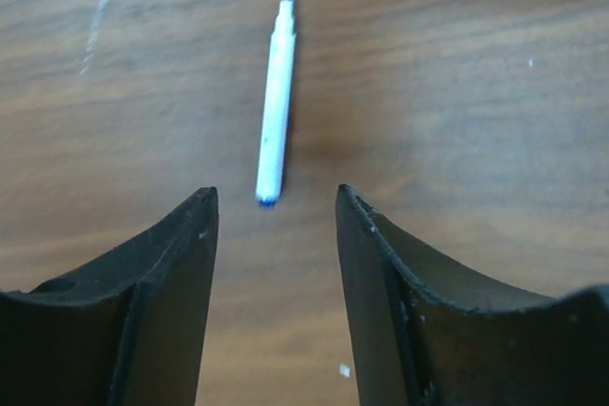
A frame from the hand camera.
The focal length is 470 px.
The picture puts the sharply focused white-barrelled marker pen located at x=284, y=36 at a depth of 178 millimeters.
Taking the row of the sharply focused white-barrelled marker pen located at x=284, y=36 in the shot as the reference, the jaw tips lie below it.
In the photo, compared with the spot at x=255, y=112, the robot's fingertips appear lower.
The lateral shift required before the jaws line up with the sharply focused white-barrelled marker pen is 3 millimeters right.
